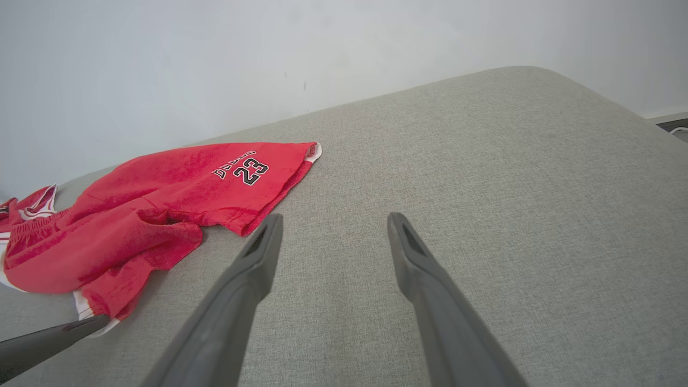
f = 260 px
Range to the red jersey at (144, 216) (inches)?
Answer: 9.9 inches
